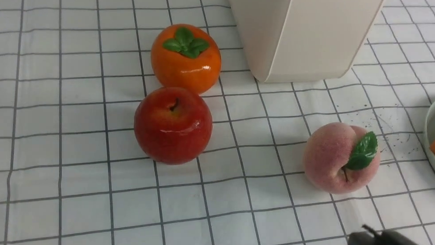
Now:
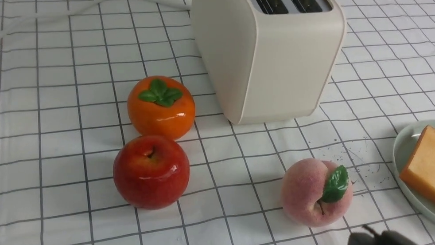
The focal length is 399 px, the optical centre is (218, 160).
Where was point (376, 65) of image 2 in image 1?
[415, 28]
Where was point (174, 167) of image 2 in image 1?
[197, 122]
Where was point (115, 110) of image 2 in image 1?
[138, 59]
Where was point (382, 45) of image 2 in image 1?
[423, 7]
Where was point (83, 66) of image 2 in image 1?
[107, 10]
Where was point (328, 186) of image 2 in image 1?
[355, 152]
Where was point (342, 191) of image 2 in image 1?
[369, 159]
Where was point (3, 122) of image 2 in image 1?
[24, 65]
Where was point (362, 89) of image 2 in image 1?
[398, 53]
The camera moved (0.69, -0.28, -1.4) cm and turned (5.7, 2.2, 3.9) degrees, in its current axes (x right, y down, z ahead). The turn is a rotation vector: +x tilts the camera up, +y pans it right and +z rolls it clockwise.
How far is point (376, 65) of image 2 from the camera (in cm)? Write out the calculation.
Match in image 1: (415, 28)
Lens distortion: small
Without the rotation = (415, 28) rotated by (-5.7, -2.2, -3.9) degrees = (383, 61)
Disparity in x = 383 - 376 = 7 px, too small to triangulate
Estimated depth ~ 69.0 cm
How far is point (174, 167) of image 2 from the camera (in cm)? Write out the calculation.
Match in image 1: (197, 122)
Lens distortion: small
Without the rotation = (197, 122) rotated by (-5.7, -2.2, -3.9) degrees = (181, 164)
Disparity in x = 181 - 174 = 7 px, too small to triangulate
Estimated depth ~ 40.3 cm
